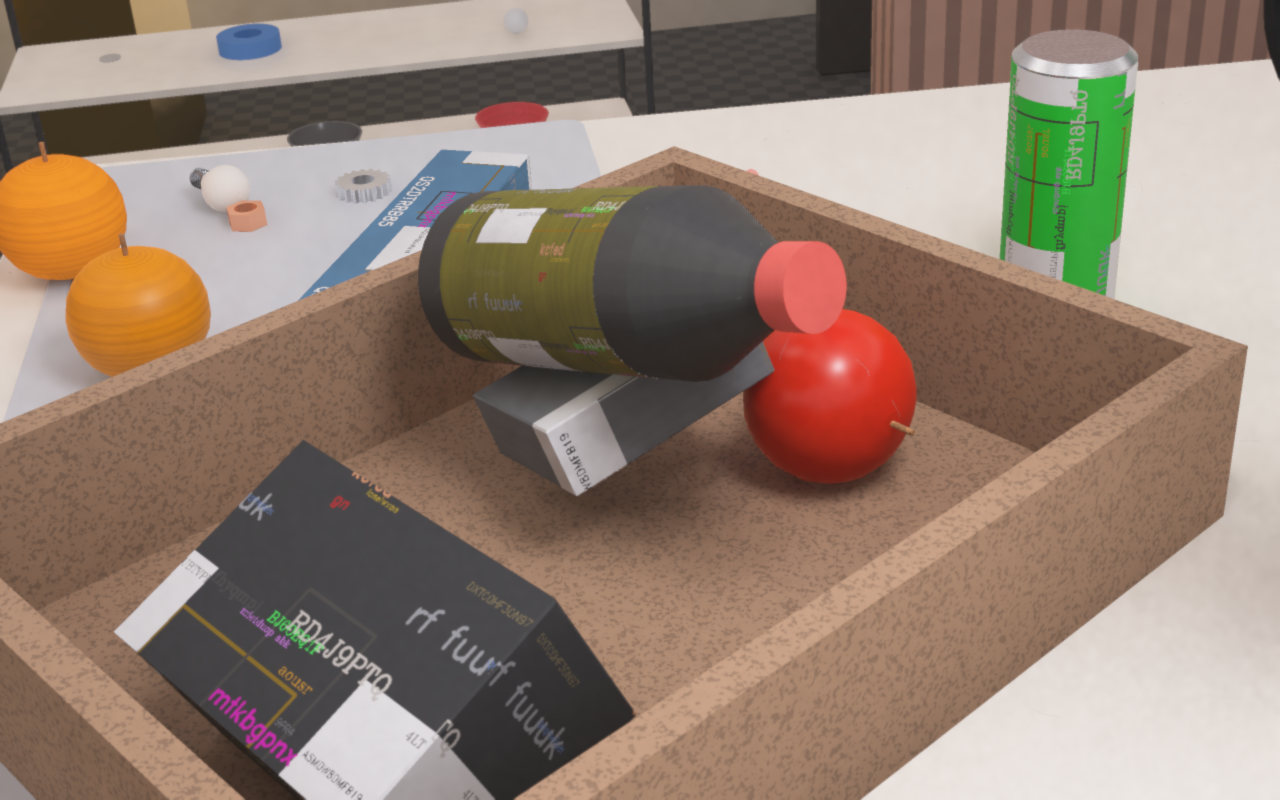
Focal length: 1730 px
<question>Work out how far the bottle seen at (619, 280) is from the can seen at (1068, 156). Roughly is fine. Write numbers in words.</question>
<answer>Twenty-six centimetres.</answer>
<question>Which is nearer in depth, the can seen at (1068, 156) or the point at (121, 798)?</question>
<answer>The point at (121, 798).</answer>
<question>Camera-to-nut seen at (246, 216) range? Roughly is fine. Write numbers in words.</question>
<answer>Ninety-four centimetres.</answer>
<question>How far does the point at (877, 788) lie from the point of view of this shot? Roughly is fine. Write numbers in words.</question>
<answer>Fifty-five centimetres.</answer>
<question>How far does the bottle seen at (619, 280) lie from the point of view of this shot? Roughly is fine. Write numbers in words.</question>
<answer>Fifty-eight centimetres.</answer>
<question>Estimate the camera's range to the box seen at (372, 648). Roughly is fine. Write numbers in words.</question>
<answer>Fifty centimetres.</answer>
